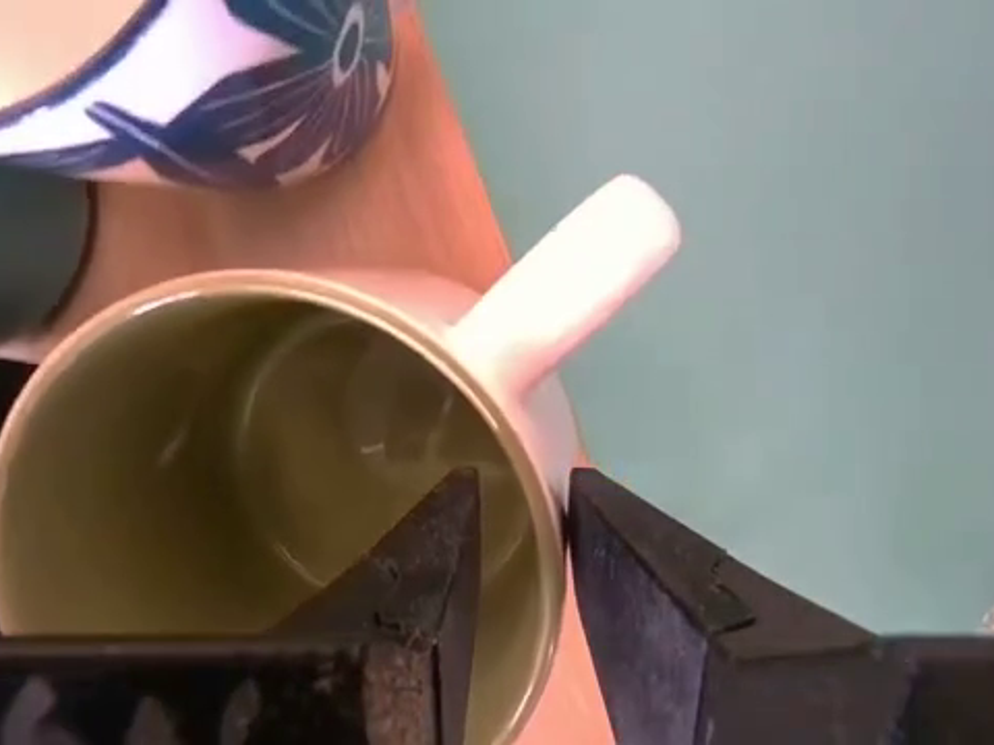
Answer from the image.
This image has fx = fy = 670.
Question: What two moves in the plane at right angles to the fingers would put the TCP in line with the blue-flowered mug at (210, 83)? Answer in centimeters.
Answer: left 4.5cm and up 6.2cm

Question: What's the camera's distance to the blue-flowered mug at (210, 83)? Answer in centimeters.
Answer: 9.2cm

